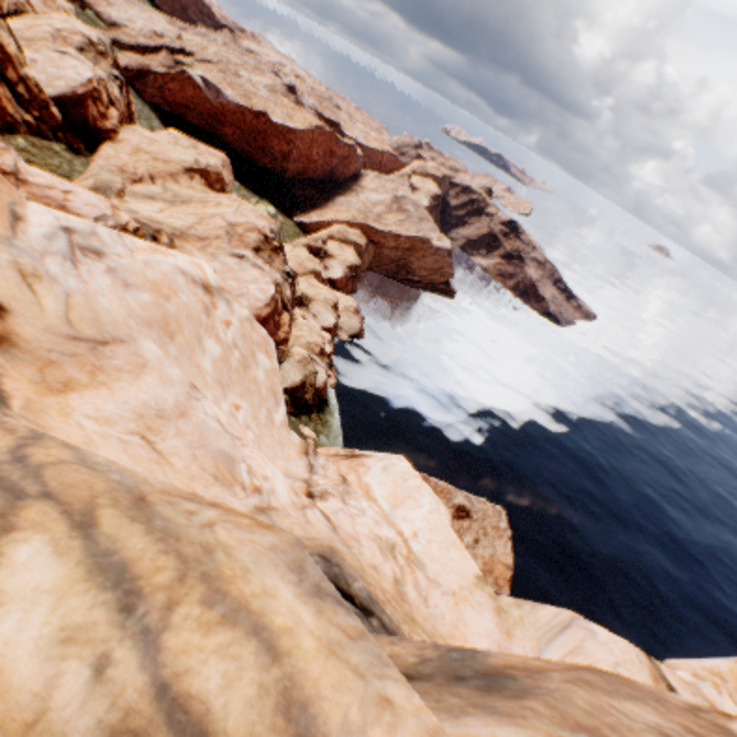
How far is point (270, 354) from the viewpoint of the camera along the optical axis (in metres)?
17.4

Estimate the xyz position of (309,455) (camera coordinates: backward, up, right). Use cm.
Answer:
(-1586, -232, -164)

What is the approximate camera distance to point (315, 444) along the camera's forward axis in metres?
44.9

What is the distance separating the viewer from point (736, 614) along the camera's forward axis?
60.8 m

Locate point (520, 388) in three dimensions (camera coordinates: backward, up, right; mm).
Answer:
(-78249, -2509, 18954)

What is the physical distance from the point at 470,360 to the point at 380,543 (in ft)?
213

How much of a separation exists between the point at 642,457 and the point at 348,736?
85208 mm

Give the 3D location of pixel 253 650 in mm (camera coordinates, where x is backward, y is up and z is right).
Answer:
(-4506, -2162, -899)

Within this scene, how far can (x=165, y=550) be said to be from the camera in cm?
508

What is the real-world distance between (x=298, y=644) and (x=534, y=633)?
915 cm

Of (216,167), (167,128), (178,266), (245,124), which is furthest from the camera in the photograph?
(245,124)

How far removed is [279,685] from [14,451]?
340 centimetres

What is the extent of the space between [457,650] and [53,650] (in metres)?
4.87

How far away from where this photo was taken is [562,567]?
51405 millimetres

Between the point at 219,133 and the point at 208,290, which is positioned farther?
the point at 219,133

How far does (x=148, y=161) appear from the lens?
52.6 metres

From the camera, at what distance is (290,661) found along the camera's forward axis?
14.9 ft

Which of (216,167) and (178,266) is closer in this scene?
(178,266)

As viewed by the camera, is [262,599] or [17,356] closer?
[262,599]

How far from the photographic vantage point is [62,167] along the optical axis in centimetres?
4422

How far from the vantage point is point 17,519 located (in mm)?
4805

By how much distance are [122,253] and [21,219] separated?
248 cm

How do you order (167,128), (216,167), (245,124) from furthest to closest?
(245,124), (167,128), (216,167)
